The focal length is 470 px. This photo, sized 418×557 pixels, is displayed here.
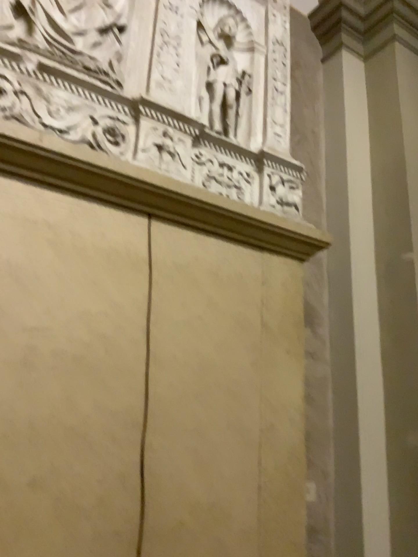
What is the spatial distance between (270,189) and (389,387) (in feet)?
3.45

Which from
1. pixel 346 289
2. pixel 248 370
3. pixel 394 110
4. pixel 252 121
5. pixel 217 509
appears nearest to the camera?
pixel 217 509

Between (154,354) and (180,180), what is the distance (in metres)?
0.62

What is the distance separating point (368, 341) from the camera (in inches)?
88.0

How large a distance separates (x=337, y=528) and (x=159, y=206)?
1.54 m

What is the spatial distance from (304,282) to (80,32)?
1.47 metres

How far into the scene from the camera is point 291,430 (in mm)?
1742

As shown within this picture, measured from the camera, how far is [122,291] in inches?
59.5

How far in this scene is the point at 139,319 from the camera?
152 cm

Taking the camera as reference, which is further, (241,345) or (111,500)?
(241,345)

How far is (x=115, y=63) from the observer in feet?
5.82

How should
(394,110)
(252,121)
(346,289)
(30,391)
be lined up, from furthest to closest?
(394,110)
(346,289)
(252,121)
(30,391)

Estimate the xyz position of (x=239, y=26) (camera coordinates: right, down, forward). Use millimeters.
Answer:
(141, -1199, 2234)

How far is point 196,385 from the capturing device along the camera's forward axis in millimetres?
1579

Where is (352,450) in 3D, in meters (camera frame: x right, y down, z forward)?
(0.63, 0.76, 2.06)

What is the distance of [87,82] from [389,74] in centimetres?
173

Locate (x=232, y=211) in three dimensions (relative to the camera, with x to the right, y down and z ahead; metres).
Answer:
(0.09, -0.24, 1.73)

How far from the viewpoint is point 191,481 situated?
1491 mm

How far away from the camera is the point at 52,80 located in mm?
1575

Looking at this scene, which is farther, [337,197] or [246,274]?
[337,197]

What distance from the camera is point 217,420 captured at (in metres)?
1.60

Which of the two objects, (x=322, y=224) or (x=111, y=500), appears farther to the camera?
(x=322, y=224)

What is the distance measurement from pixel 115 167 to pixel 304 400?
135cm
